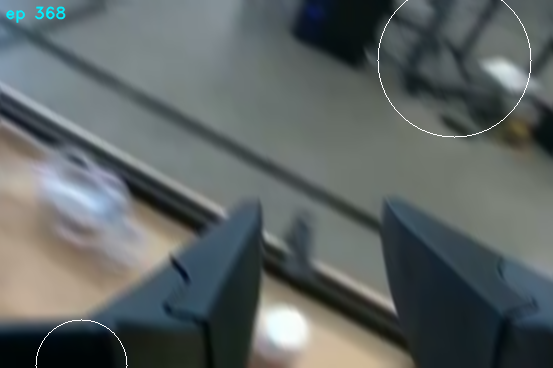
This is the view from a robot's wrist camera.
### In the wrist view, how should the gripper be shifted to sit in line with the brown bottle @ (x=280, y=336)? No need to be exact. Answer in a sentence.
To point right at the brown bottle @ (x=280, y=336), I need to shift 2 cm to the left and 15 cm down.

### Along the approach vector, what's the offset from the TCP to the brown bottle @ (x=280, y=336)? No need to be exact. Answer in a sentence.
The approach-axis offset between the TCP and the brown bottle @ (x=280, y=336) is 13 cm.

